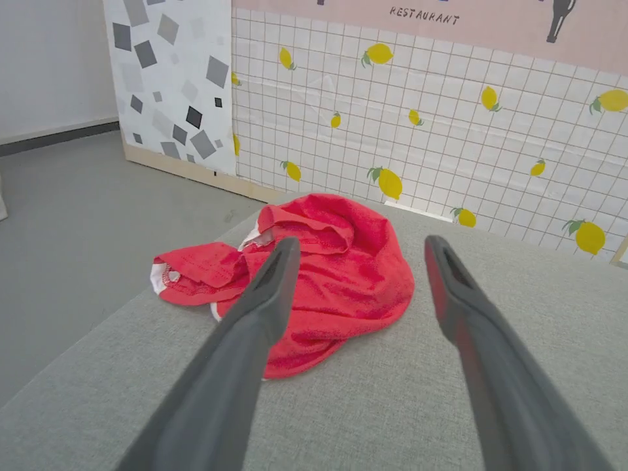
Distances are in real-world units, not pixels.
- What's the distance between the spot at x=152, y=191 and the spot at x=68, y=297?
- Best guess: 23.1 in.
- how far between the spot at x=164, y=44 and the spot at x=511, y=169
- That's roughly 47.3 in.
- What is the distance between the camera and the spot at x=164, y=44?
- 44.3 in from the camera.
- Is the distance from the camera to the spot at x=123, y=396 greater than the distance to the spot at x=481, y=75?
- no
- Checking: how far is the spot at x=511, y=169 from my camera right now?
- Roughly 33.2 in from the viewpoint.
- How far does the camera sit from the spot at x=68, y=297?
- Roughly 32.9 in from the viewpoint.
